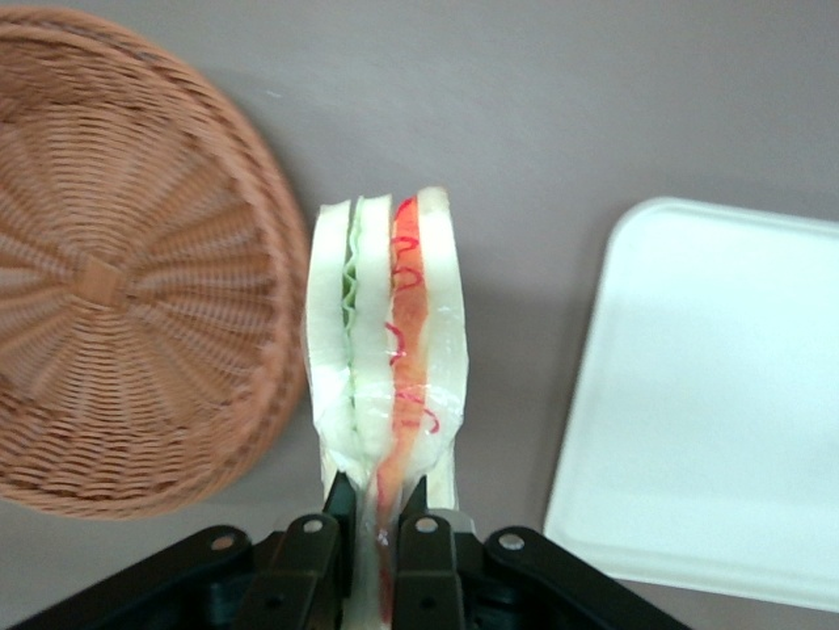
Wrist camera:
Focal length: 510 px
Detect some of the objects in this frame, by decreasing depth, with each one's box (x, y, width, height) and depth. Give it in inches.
white plastic tray: [545, 198, 294, 414]; 13.9 in
round wicker basket: [0, 8, 308, 510]; 12.7 in

